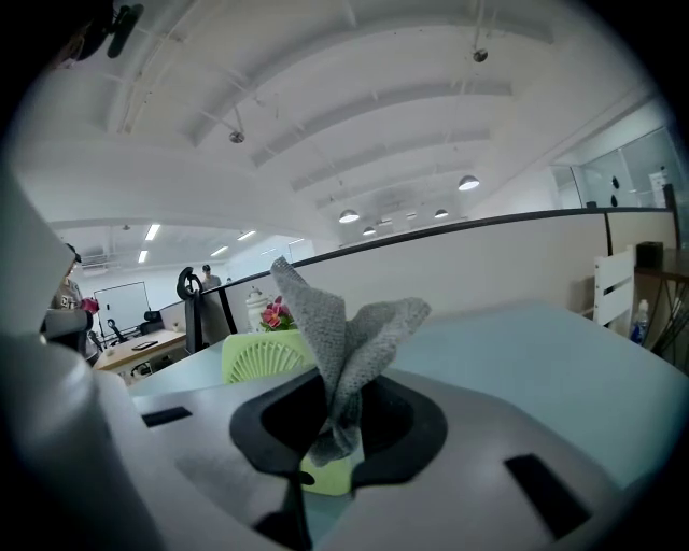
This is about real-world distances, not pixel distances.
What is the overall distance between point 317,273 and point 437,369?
1.423ft

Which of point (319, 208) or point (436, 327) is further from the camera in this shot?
point (319, 208)

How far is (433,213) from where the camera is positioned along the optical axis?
5.46 metres

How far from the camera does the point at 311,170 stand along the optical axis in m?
3.66

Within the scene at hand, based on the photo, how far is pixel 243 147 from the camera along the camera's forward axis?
7.390 feet

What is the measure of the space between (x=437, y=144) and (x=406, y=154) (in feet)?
2.66

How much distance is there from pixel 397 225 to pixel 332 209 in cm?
251.7

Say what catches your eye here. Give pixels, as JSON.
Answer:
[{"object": "cloth", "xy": [339, 335]}]

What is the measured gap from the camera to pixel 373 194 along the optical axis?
4980 mm

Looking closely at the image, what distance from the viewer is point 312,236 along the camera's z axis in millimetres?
5054

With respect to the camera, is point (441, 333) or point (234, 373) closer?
point (234, 373)

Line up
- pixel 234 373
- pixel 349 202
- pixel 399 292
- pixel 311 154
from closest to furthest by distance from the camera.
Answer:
pixel 234 373, pixel 399 292, pixel 311 154, pixel 349 202

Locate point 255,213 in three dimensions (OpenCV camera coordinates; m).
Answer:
(-1.846, -1.392, 2.964)

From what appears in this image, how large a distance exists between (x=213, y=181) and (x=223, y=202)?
16.37 inches

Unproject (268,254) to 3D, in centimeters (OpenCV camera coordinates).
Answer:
(-290.9, -100.0, 579.9)

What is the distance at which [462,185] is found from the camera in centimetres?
282.7

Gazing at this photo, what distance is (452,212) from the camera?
520.3 cm

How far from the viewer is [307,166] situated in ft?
11.32
